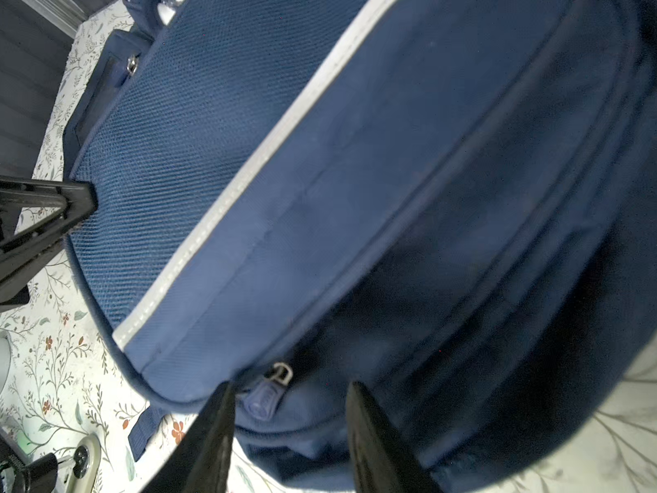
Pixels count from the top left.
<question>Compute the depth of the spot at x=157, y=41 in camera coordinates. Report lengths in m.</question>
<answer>0.138 meters</answer>
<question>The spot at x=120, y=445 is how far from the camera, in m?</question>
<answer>0.261 meters</answer>
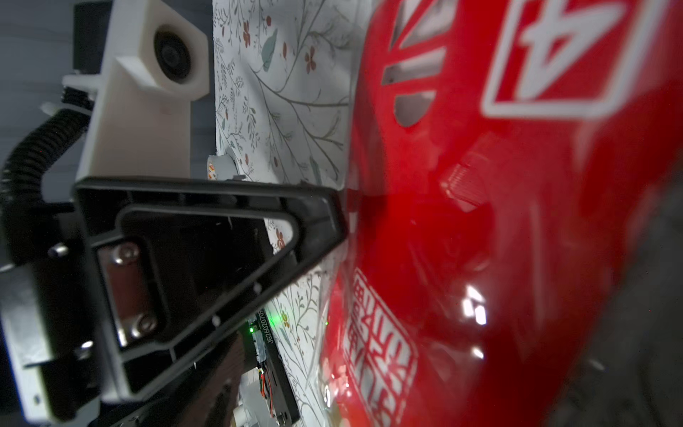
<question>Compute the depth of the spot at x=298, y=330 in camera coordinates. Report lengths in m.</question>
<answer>0.207 meters</answer>
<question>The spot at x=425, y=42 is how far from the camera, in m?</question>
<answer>0.067 meters</answer>
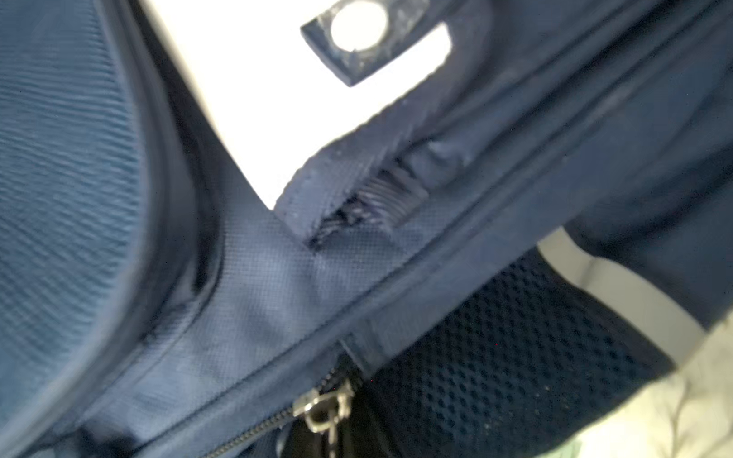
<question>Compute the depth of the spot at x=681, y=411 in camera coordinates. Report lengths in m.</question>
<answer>0.147 meters</answer>
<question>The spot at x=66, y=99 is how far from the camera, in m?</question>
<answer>0.066 meters</answer>
